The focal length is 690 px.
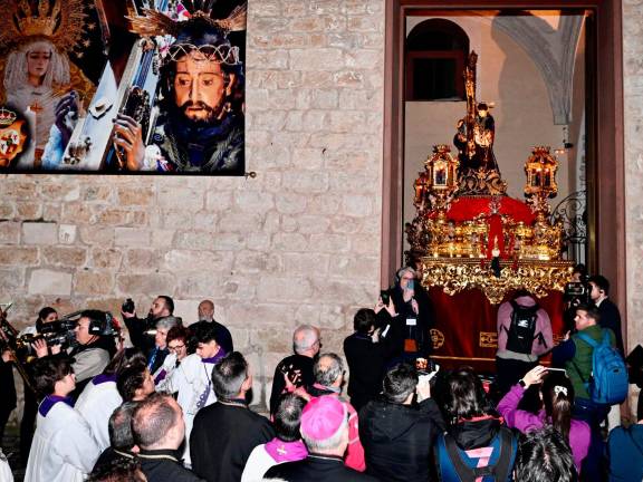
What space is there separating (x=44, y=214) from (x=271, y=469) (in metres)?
6.61

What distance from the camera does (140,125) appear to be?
844 centimetres

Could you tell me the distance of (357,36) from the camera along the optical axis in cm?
821

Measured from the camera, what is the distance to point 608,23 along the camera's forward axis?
8013 mm

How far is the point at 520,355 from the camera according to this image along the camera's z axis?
23.3ft

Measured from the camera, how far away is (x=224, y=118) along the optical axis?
27.2 feet

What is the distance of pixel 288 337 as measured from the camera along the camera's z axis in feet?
26.3

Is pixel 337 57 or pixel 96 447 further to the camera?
pixel 337 57

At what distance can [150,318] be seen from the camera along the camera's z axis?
6.82m

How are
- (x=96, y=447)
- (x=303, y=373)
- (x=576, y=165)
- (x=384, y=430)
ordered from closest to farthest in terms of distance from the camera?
(x=384, y=430), (x=96, y=447), (x=303, y=373), (x=576, y=165)

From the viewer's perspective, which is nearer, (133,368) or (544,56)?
(133,368)

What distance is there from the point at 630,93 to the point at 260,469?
653 centimetres

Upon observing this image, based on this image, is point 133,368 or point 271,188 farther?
point 271,188

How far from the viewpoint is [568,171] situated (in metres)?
14.8

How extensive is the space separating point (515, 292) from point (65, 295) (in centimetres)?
621

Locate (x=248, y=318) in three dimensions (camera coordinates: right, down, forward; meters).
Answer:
(-0.86, 0.91, 8.06)

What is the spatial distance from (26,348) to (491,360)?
611 centimetres

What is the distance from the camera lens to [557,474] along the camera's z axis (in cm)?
237

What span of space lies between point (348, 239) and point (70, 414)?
467 cm

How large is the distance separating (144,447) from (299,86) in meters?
6.11

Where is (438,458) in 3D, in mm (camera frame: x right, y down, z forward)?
(506, 942, 2961)

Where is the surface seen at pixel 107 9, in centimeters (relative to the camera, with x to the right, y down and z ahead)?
(-267, -289, 862)

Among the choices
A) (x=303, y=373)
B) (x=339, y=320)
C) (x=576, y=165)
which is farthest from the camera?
(x=576, y=165)
